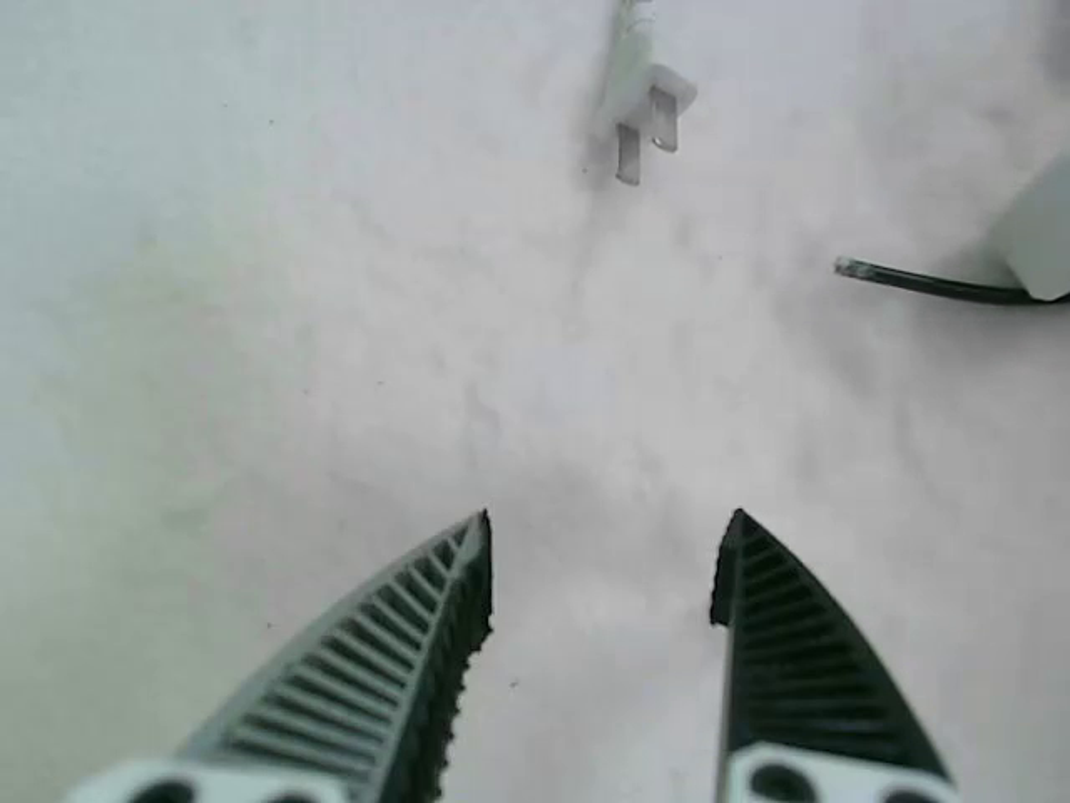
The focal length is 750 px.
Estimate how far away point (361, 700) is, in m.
0.09
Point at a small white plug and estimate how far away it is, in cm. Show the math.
Pixel: (644, 102)
Edges: (600, 84), (691, 103)
Span in pixels = √((691 − 600)² + (103 − 84)²) = 93 px
Actual span ≈ 2.1 cm
Distance from the camera = focal length × actual span / span in pixels = 750 × 2.1 / 93 = 16.9 cm
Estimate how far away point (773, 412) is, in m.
0.16
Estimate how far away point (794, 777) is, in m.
0.08
